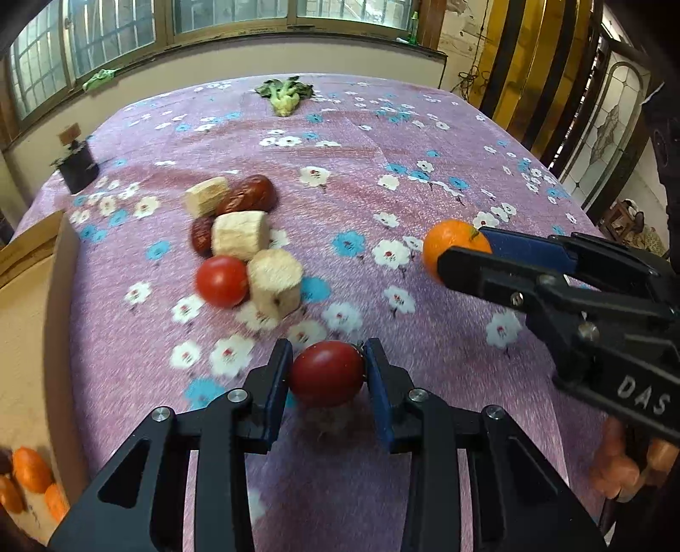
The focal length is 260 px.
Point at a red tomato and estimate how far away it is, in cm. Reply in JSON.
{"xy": [220, 277], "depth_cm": 13.1}
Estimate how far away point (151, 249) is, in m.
0.17
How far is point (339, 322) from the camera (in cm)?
14.7
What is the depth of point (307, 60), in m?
0.89
